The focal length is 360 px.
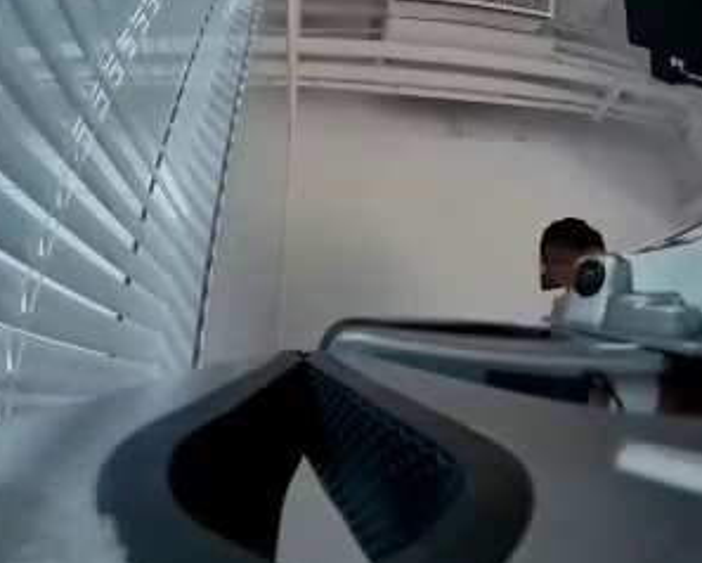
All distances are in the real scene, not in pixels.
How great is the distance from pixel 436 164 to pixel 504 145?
489mm

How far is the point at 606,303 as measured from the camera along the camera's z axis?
0.480ft

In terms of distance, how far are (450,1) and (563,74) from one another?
2.679 feet

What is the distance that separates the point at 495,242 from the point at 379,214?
0.60 meters

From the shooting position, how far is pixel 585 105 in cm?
190.7

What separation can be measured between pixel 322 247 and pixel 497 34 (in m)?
1.40

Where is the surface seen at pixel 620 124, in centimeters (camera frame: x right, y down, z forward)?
(199.8, -96.7, 216.3)

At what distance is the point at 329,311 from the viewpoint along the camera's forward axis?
1577 mm

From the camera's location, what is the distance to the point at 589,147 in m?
2.06

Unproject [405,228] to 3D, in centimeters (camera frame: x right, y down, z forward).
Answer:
(26.2, -24.6, 171.7)

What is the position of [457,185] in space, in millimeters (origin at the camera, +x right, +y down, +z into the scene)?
(566, -476, 1819)

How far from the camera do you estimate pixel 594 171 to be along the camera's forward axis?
201.8 centimetres

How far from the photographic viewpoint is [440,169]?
182.8 cm

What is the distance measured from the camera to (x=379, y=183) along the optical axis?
1.75m

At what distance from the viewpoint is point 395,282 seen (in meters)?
1.65

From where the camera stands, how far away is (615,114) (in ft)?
7.00
